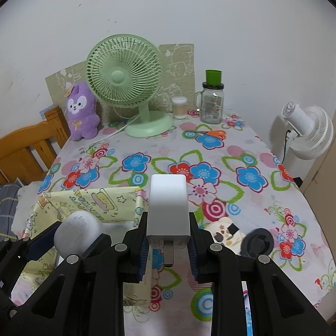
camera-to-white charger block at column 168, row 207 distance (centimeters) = 9.8
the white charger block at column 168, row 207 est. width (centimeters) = 2.5
